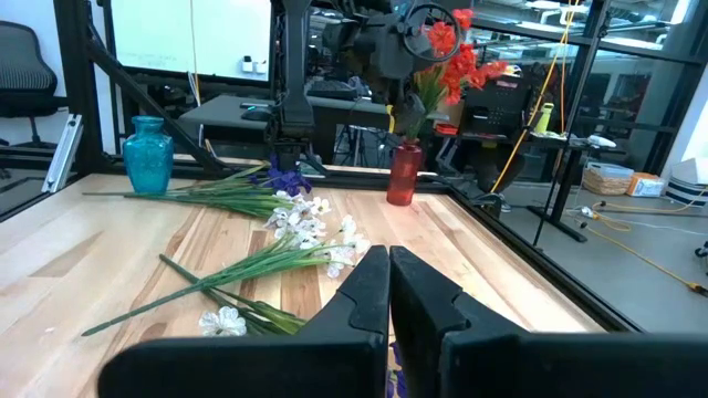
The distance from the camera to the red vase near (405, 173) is 68.7 centimetres.
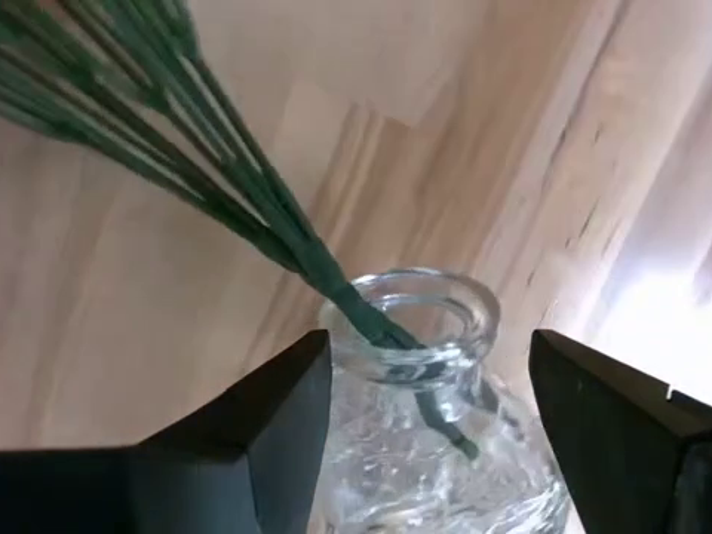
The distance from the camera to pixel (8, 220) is 13.1 centimetres.
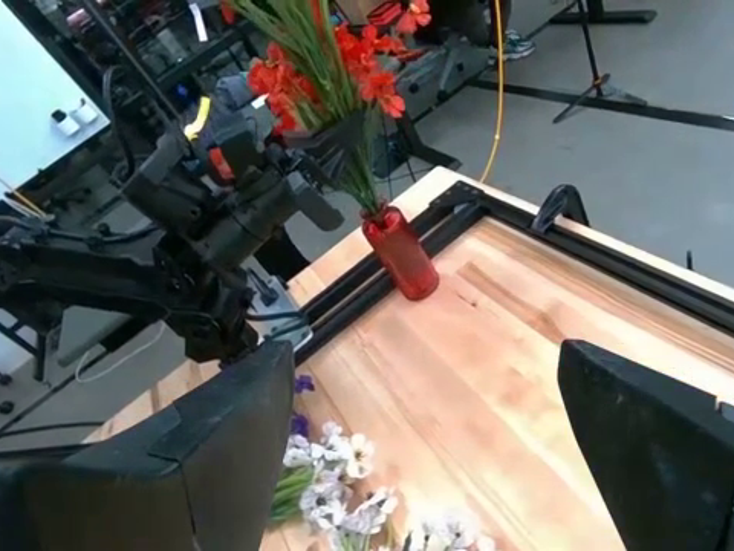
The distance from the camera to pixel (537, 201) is 201.0 centimetres.
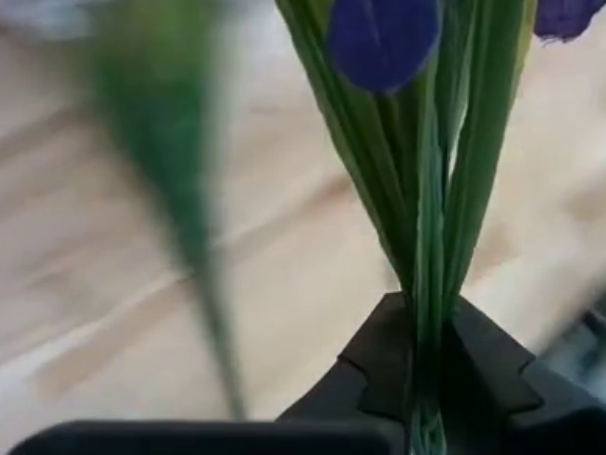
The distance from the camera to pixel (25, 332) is 23.0 centimetres.
